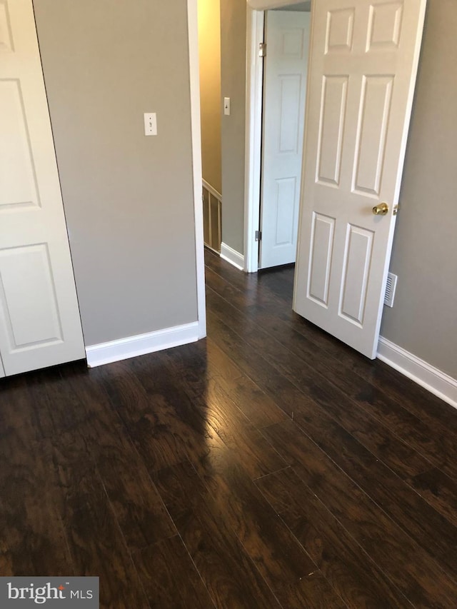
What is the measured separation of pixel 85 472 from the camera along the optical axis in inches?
81.1

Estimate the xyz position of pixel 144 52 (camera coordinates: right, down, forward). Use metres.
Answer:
(-0.41, -1.22, 2.36)

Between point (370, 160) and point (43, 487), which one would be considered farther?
point (370, 160)

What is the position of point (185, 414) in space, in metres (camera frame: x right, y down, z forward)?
(-0.21, 0.54, 2.41)

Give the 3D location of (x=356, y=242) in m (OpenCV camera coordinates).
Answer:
(0.72, -0.35, 2.74)

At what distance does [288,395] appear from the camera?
8.37 ft

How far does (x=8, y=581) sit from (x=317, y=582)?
1023 millimetres

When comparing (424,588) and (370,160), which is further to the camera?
(370,160)

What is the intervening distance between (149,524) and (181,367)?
109 cm

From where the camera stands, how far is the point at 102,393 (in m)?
2.57

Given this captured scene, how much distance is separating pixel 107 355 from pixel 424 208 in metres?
1.90

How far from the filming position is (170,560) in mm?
1690

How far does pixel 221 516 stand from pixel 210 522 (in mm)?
47

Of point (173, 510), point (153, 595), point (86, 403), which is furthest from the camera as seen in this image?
point (86, 403)

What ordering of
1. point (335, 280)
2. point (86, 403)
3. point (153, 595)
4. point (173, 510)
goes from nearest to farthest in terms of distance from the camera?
point (153, 595)
point (173, 510)
point (86, 403)
point (335, 280)

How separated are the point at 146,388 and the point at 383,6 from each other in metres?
2.19

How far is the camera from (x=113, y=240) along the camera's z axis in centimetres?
263

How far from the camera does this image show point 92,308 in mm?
2719

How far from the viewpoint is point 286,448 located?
86.2 inches

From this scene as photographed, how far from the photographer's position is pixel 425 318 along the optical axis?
2555 mm

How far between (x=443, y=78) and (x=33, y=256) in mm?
2121

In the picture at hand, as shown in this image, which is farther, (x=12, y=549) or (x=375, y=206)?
(x=375, y=206)

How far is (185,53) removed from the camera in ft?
8.02
